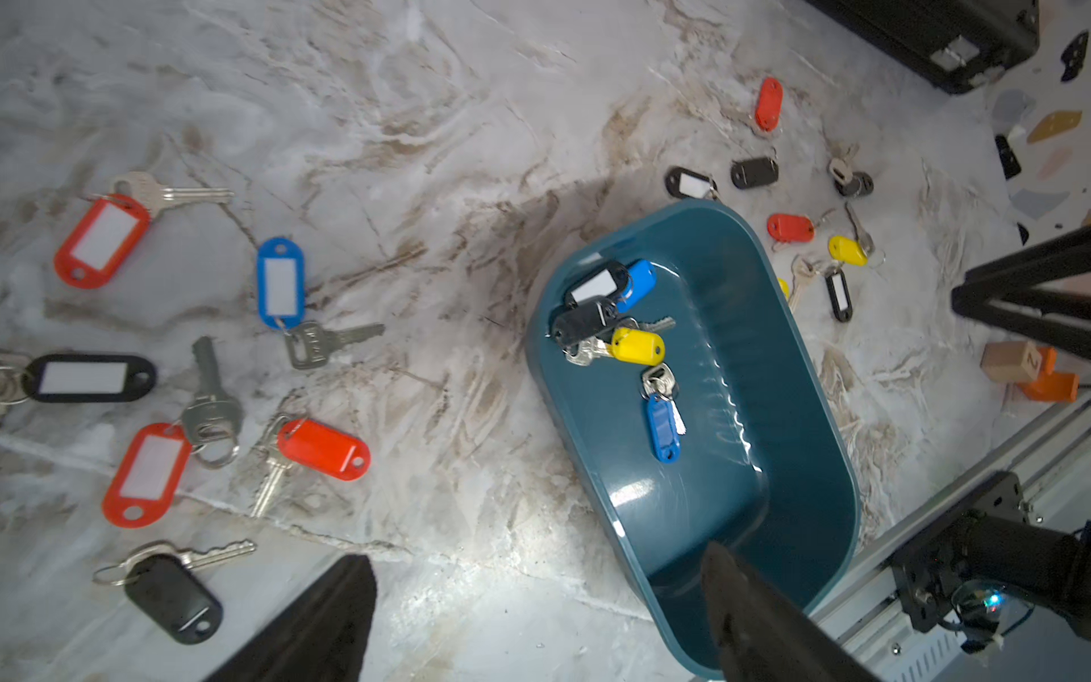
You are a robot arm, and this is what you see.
Q: What's the depth of the silver key @ 157,197 in this frame (centimeters)?
A: ~20.0cm
Q: What's nearer the camera in this picture, the blue tag @ 282,296 or the red tag @ 138,498?
A: the red tag
Q: how long is the blue tag @ 282,296
(in centimeters)
A: ~4.5cm
Q: Please estimate the real-world length of the black-tagged key @ 165,588, taking its longest visible dimension. (in centimeters)
A: ~4.9cm
